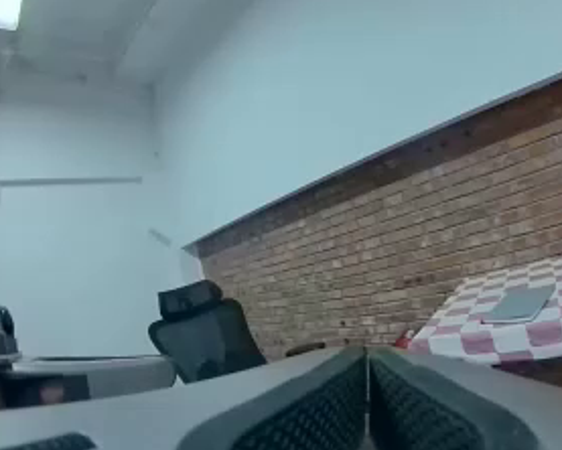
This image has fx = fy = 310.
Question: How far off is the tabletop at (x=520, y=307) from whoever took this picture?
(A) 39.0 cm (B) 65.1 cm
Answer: (B)

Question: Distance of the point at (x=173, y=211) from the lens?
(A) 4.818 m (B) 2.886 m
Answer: (B)

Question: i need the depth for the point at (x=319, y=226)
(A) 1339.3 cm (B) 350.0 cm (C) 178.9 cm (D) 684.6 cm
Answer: (C)

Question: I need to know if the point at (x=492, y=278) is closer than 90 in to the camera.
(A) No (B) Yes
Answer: (B)

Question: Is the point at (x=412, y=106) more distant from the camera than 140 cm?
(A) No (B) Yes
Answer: (A)

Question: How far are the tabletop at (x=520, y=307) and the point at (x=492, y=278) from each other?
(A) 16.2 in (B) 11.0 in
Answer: (A)

